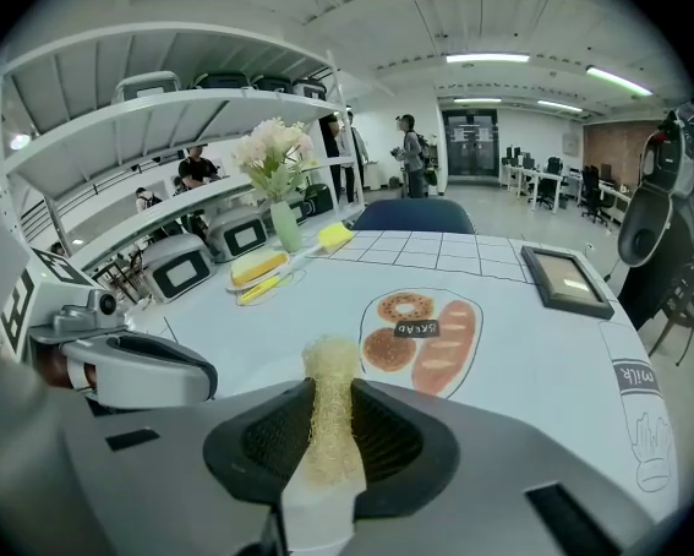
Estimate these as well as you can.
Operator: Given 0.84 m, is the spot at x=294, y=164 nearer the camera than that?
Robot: yep
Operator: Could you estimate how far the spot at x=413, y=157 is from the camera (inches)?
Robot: Looking through the camera, the spot at x=413, y=157 is about 95.6 in away.
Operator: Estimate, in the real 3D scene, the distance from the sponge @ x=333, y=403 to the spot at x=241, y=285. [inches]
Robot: The distance from the sponge @ x=333, y=403 to the spot at x=241, y=285 is 11.6 in.
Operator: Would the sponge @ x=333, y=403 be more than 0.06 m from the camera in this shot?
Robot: yep
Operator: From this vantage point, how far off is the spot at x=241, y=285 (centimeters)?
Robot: Measured from the camera, the spot at x=241, y=285 is 31.2 cm away.
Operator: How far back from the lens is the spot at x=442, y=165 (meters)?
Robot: From where the picture was taken, the spot at x=442, y=165 is about 3.867 m away.
